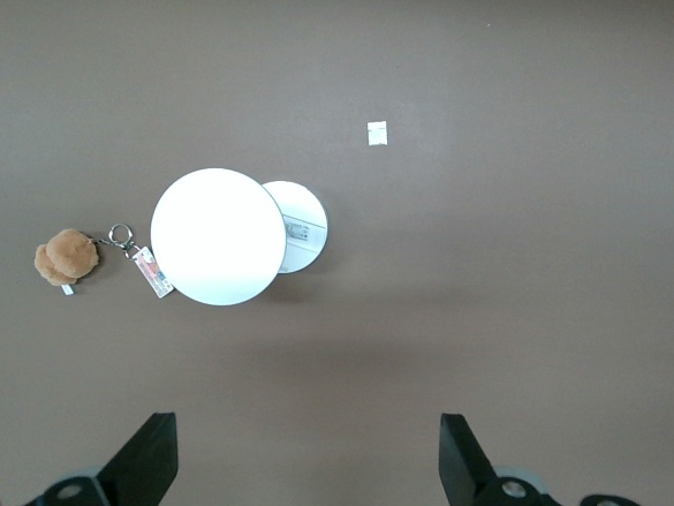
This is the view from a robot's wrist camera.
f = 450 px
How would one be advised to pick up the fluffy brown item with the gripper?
Close the fingers gently around its soft, fluffy body, keeping clear of the metal ring and tag.
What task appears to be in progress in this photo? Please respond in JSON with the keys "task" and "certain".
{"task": "possibly preparing to pick up or move an item on the surface, as the gripper is open and holding nothing", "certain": false}
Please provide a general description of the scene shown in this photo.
A plain grey-brown surface is viewed from above, with two dark gripper fingers visible along the bottom edge. On the left side are a large white disc, a smaller white round object with a label partly beside it, and a fluffy brown keychain with a metal ring and a tag. A small white rectangular piece lies apart from them, toward the upper right.
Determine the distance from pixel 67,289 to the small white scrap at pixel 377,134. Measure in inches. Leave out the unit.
18.4
